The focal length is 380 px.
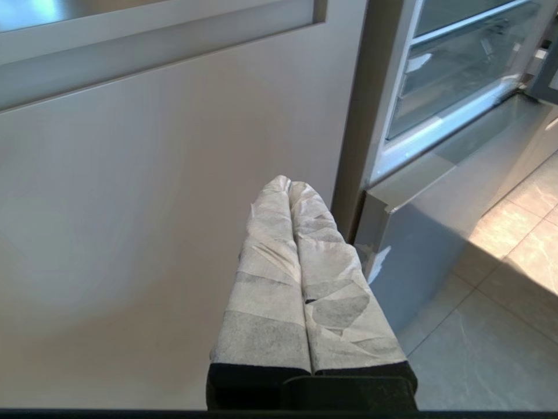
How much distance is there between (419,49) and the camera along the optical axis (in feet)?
1.82

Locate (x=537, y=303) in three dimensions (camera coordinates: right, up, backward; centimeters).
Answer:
(95.1, -34.7, -145.0)

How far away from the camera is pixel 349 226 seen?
691 millimetres

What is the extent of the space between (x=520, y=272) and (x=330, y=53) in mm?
1487

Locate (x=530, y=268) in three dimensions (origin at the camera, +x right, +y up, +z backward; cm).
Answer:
(99.6, -23.5, -156.5)

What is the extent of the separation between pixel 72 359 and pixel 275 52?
396 millimetres

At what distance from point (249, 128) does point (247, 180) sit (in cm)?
6.9

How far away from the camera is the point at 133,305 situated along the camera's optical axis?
0.43 metres

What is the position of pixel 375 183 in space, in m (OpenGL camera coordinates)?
(0.162, 0.045, -0.660)

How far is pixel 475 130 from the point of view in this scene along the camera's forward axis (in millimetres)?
791

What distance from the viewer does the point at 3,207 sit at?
270mm

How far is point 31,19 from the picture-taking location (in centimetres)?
22.5

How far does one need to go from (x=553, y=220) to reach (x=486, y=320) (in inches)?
27.92

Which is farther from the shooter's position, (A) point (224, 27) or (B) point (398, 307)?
(B) point (398, 307)

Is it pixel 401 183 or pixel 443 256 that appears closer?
pixel 401 183

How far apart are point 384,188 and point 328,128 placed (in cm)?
18.4

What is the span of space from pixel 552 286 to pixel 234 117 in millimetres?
1614

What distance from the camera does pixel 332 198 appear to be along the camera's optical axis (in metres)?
0.68

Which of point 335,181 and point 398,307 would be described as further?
point 398,307

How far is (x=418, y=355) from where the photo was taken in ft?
4.17

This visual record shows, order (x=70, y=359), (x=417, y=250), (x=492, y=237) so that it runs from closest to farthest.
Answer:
(x=70, y=359), (x=417, y=250), (x=492, y=237)

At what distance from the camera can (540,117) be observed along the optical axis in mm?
951

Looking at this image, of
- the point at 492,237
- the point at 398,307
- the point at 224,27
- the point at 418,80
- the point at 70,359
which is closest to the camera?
the point at 224,27
